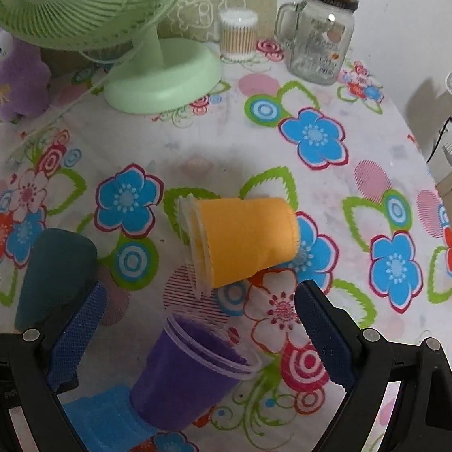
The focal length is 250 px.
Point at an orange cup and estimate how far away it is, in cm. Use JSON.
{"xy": [242, 241], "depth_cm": 15.9}
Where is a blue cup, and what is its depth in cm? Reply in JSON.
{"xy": [105, 418], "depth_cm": 12.4}
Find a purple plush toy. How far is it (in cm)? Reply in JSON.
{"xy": [12, 66], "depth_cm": 24.1}
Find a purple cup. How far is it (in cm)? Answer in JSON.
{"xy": [190, 374], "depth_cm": 12.5}
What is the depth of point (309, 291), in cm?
10.0
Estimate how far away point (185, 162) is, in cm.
25.8
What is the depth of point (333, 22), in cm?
19.9
